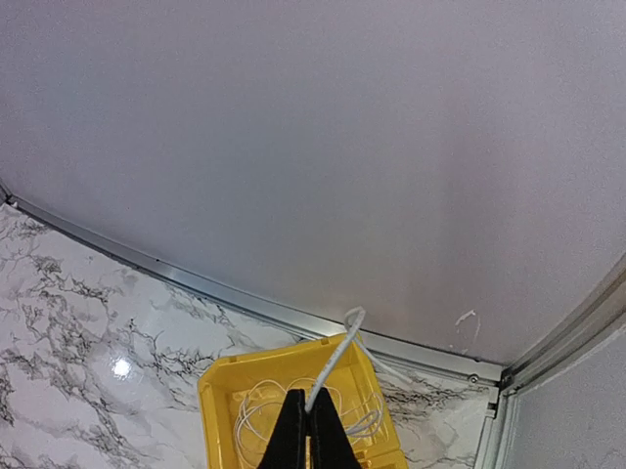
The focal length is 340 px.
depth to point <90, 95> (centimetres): 27.0
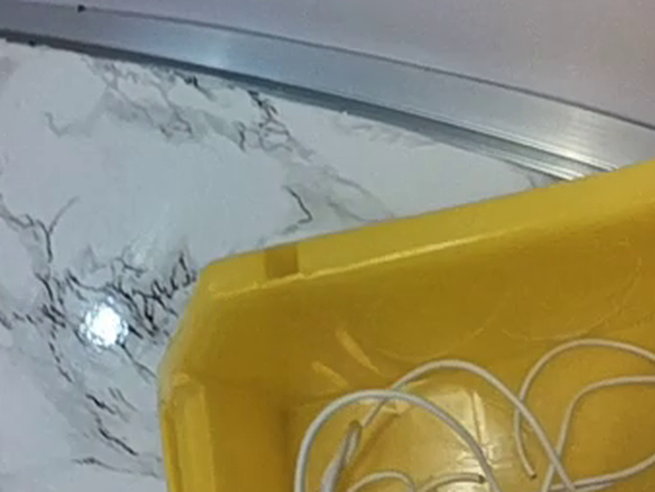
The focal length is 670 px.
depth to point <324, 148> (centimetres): 23.0
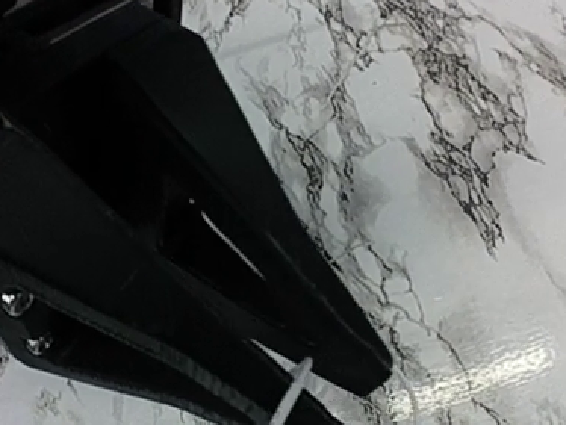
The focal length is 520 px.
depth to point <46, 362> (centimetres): 10.3
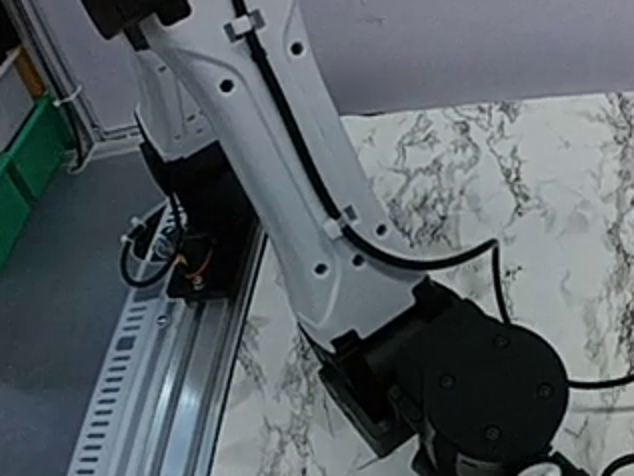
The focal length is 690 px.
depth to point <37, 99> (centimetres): 84.4
